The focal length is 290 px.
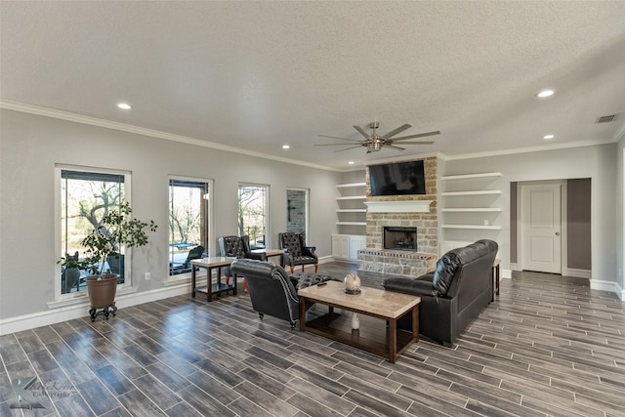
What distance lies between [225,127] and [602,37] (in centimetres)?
435

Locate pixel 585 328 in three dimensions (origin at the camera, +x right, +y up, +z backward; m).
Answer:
(3.42, -1.50, -3.66)

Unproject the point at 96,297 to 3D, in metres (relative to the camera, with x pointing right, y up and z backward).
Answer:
(-2.92, -1.20, -3.95)

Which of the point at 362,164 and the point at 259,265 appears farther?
the point at 362,164

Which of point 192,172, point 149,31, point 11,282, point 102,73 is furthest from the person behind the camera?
point 192,172

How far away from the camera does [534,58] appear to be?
257 centimetres

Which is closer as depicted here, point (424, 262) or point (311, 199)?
point (424, 262)

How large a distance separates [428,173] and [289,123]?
12.7 ft

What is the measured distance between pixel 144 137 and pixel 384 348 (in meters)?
4.75

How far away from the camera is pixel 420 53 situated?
2.51 m

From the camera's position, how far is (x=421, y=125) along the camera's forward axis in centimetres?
459

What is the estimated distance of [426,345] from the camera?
3.21 meters

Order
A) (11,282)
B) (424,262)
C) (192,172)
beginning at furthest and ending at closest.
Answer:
(424,262) > (192,172) > (11,282)

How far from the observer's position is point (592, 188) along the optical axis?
5.61m

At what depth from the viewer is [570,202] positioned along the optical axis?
6.65 metres

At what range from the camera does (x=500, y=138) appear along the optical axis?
17.7 ft

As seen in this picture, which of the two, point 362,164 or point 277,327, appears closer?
point 277,327

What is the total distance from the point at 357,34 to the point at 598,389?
3.48m

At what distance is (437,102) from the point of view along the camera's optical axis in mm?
3623

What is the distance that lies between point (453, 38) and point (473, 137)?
3.55m

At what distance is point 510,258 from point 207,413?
7291mm

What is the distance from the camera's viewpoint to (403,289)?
11.4 feet

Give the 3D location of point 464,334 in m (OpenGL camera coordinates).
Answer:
(1.81, -1.50, -3.47)
